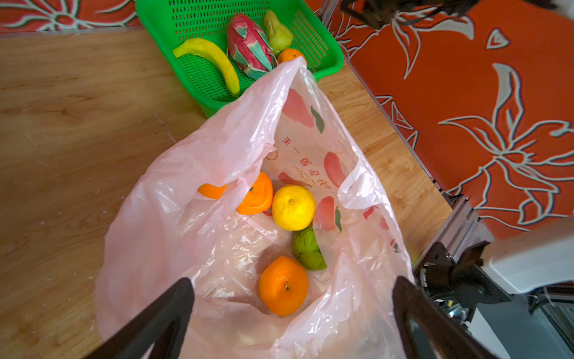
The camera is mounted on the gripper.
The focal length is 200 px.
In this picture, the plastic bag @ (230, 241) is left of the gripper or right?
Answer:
left
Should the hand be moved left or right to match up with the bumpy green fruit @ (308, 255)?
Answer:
right
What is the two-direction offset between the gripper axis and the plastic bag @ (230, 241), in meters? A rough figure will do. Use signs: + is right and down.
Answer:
-0.10, 0.16
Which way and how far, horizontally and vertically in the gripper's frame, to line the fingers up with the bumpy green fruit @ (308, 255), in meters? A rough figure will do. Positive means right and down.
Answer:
0.03, 0.17
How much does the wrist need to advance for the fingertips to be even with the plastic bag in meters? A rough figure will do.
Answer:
0.19
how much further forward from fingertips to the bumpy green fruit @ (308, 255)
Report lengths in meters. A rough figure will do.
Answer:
0.17
